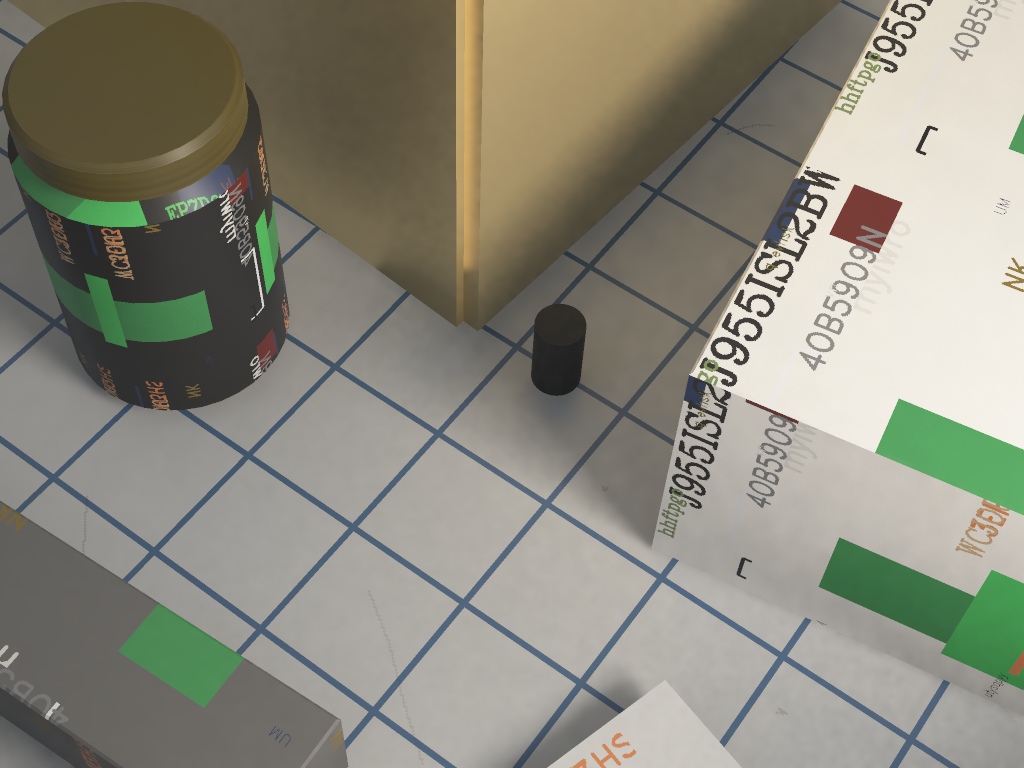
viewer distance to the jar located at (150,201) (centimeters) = 42.0
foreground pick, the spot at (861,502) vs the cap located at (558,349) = spot at (861,502)
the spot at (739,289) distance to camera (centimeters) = 41.5
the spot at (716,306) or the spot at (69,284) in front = spot at (69,284)
